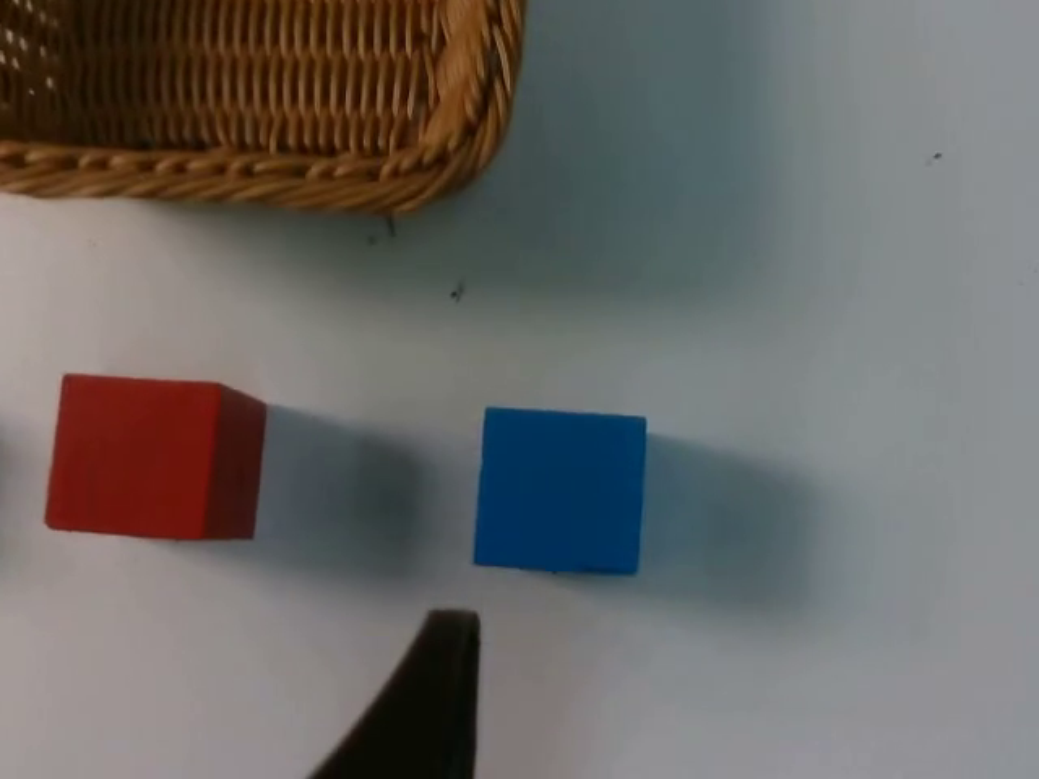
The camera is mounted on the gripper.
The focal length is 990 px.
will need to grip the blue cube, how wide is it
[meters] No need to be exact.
Around 0.05 meters, I'd say.
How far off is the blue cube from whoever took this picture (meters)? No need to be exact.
I'd estimate 0.30 meters.
